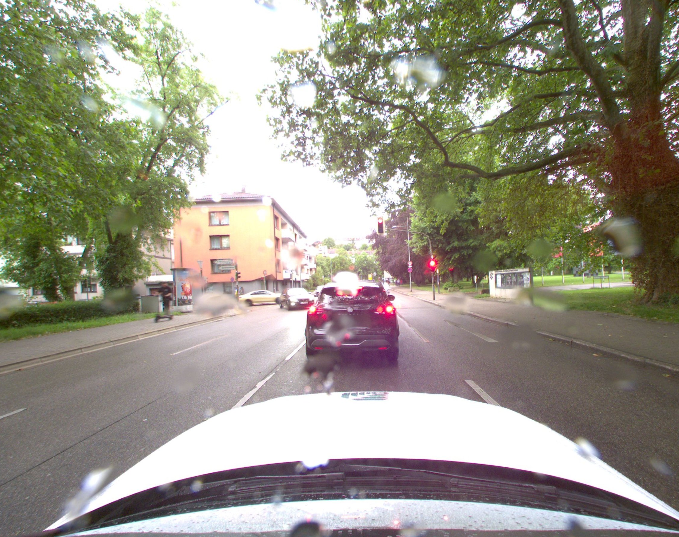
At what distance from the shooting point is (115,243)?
1790 cm

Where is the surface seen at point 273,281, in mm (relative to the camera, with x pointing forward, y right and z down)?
(36453, -8056, 1619)

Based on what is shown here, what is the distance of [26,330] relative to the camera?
441 inches

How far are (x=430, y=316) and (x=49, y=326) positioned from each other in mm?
15841

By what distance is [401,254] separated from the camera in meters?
47.2

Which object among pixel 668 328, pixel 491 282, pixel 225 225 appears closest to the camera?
pixel 668 328

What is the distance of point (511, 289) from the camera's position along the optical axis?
16921 mm

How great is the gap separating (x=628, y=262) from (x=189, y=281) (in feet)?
79.6

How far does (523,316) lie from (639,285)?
12.1 feet

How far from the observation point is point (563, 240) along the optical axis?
18180mm

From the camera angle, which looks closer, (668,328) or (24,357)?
(668,328)

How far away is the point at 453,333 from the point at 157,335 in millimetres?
10808

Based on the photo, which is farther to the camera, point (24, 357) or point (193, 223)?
point (193, 223)

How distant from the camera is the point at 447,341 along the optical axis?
723cm

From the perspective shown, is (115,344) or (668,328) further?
(115,344)

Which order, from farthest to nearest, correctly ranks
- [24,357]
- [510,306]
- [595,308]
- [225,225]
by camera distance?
[225,225] → [510,306] → [595,308] → [24,357]

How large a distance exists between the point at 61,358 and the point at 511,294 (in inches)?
784

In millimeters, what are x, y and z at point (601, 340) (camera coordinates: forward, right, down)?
(5976, 5848, 1587)

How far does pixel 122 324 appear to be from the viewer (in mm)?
13881

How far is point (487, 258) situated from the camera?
30565 mm

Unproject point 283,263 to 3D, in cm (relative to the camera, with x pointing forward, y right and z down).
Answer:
(4026, -756, -57)

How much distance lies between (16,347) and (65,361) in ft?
9.23

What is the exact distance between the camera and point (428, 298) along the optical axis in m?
24.5
